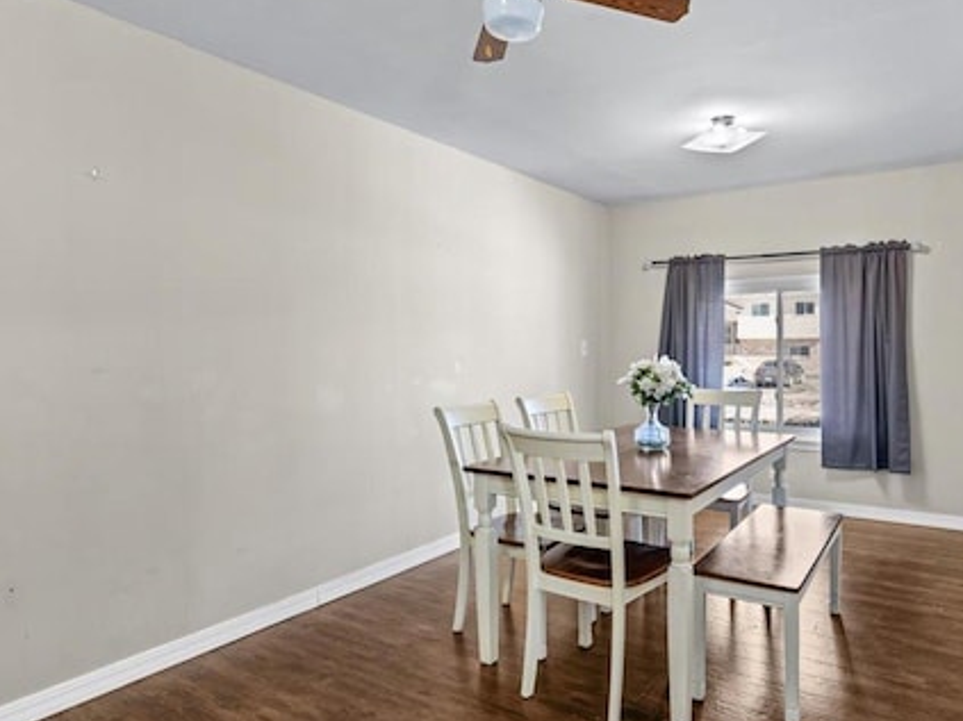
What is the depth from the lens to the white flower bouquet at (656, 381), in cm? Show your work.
Edge pixels: (618, 382), (690, 382)
Physical span parallel to the image plane ≈ 34.7 cm
Apparent span = 690 - 618 = 72 px
Focal length ≈ 670 px
Depth = focal length * physical span / apparent span = 670 * 34.7 / 72 = 322.9 cm
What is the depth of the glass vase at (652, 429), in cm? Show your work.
Edge pixels: (652, 405), (652, 453)
Physical span parallel to the image plane ≈ 23.5 cm
Apparent span = 453 - 405 = 48 px
Depth = focal length * physical span / apparent span = 670 * 23.5 / 48 = 328.0 cm
